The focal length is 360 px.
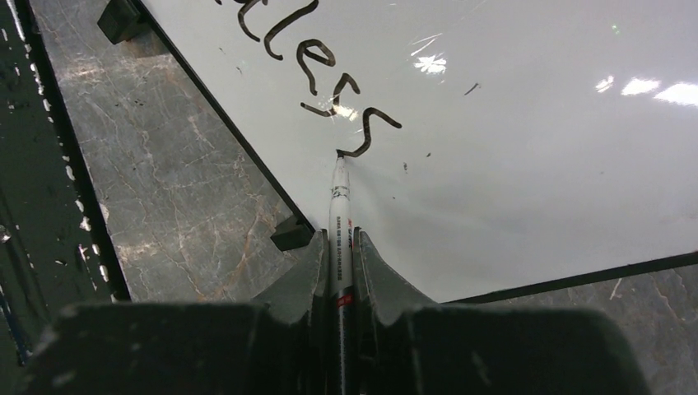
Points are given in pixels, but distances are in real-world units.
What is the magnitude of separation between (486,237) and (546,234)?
0.026 meters

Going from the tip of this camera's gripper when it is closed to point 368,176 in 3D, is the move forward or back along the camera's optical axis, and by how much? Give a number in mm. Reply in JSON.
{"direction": "forward", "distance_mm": 37}

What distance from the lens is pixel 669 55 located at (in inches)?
4.53

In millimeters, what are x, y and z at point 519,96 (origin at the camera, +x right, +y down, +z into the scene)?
(68, -40, 139)

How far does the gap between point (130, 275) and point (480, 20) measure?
246 mm

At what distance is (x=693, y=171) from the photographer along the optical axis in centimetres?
12.8

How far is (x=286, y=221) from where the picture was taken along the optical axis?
0.777ft

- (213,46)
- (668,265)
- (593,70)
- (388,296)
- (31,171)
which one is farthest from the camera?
(31,171)

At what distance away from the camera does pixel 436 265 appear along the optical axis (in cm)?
19.8

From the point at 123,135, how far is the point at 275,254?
122 millimetres

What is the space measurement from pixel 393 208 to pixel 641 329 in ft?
0.978

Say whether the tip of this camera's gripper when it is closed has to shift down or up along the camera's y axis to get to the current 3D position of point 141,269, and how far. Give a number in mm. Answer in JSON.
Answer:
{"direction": "down", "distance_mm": 30}

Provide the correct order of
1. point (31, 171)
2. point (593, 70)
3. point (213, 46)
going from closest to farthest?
point (593, 70) → point (213, 46) → point (31, 171)

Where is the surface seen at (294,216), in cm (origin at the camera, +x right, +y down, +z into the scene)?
(-3.5, 1.2, 23.5)

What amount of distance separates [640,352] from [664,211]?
0.896 feet

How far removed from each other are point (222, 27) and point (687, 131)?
0.652 feet

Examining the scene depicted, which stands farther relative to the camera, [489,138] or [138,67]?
[138,67]

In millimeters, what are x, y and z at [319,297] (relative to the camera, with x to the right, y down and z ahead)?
(-6, 22, 79)

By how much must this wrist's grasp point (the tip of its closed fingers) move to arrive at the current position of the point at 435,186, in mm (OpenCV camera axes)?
(45, -23, 24)

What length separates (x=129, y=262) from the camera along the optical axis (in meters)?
0.231

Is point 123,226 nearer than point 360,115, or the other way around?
point 360,115

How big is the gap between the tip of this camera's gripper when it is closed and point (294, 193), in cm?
7.4

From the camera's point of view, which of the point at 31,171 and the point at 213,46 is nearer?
the point at 213,46

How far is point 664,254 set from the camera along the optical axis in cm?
14.6

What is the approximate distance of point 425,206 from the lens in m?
0.182

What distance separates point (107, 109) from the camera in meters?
0.216

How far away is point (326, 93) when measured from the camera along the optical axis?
17.2cm
